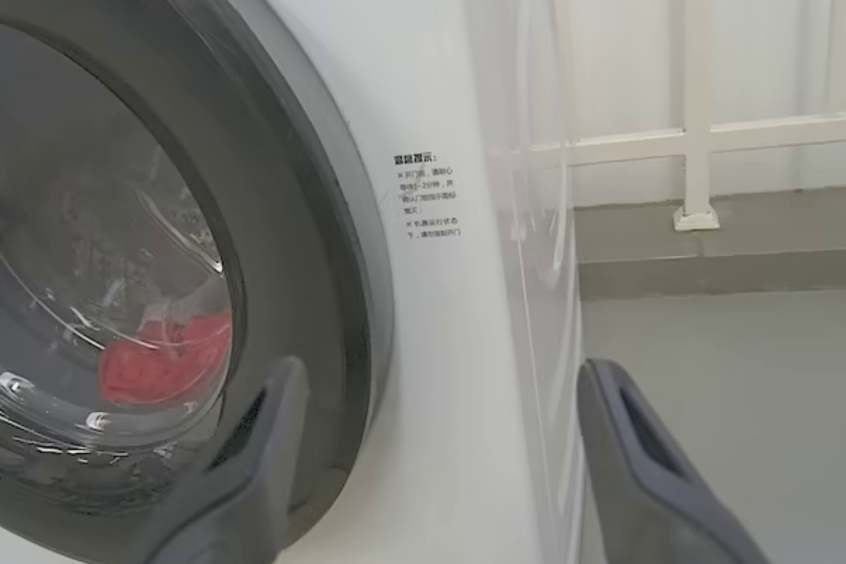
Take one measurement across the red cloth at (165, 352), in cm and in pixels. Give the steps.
Physical size ~ 6.3 cm
Edges: (162, 319), (170, 400)
Size in pixels = sqrt((170 - 162)**2 + (400 - 319)**2) = 81 px
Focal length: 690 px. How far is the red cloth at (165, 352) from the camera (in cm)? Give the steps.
Distance from the camera = focal length * physical size / size in pixels = 690 * 6.3 / 81 = 53.7 cm
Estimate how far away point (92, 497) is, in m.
0.472
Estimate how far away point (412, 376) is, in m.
0.390
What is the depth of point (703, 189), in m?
1.067
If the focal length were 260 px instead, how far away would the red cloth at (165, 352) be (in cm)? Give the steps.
Distance from the camera = focal length * physical size / size in pixels = 260 * 6.3 / 81 = 20.2 cm
